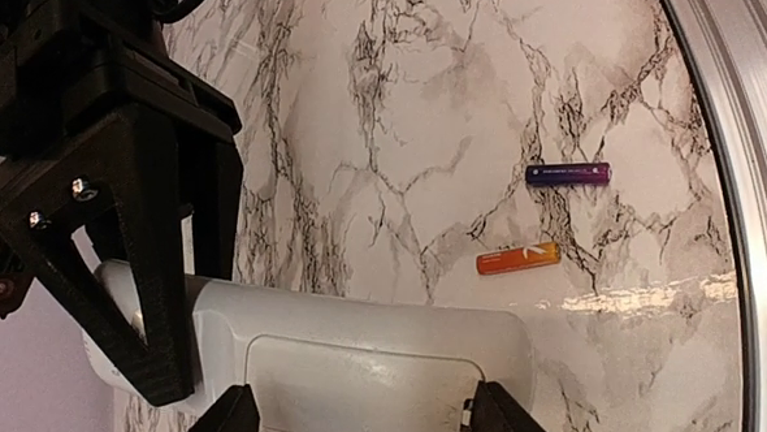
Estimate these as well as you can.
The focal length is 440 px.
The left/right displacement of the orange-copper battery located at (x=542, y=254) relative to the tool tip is 9 centimeters to the right.
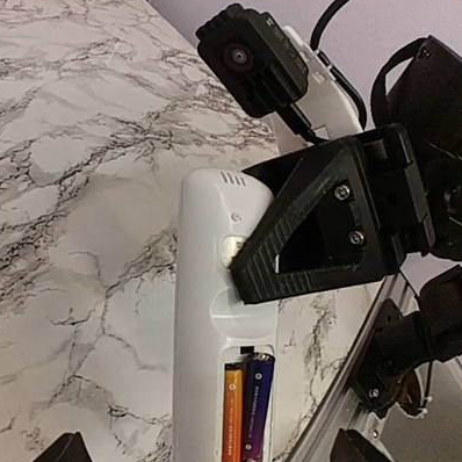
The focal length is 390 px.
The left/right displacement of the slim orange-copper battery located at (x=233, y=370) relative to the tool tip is 1 centimeter to the right.
